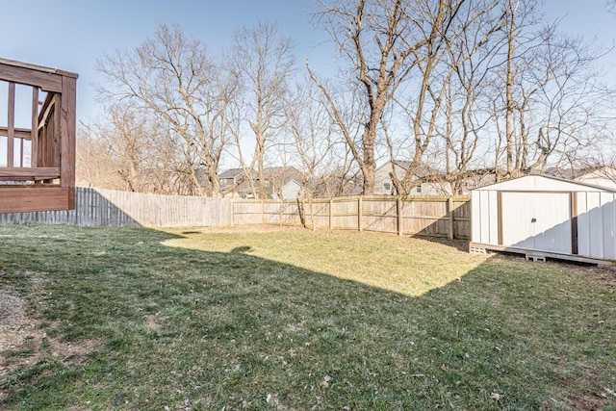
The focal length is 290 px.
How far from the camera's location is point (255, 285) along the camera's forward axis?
4.09m

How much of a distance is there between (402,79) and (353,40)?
2494 mm

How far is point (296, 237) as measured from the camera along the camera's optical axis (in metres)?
9.50

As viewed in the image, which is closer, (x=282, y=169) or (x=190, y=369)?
(x=190, y=369)

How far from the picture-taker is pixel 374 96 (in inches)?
474

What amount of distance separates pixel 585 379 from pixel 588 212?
15.8 ft

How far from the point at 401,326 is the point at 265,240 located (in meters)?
6.37

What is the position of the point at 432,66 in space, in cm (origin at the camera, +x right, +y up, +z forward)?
(463, 514, 1069)

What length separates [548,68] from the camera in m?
10.4

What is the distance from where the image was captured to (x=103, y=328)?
8.09 feet

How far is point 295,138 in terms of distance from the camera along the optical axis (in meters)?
17.2

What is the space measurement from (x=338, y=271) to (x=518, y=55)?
36.6ft

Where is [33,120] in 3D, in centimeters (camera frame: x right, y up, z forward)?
(-232, 72, 244)

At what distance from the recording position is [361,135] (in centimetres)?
1391

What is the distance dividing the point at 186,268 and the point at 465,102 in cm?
1169

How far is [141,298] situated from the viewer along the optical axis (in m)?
3.24

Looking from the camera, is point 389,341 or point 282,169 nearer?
point 389,341

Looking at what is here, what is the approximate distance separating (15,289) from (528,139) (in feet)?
46.3

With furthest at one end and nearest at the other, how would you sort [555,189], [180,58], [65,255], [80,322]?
[180,58]
[555,189]
[65,255]
[80,322]

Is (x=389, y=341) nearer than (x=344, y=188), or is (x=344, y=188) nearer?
(x=389, y=341)

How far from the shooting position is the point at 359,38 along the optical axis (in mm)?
11375

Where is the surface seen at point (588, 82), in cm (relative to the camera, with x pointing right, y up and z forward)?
(929, 408, 954)

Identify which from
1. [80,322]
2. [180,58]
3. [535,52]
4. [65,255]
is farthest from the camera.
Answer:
[180,58]
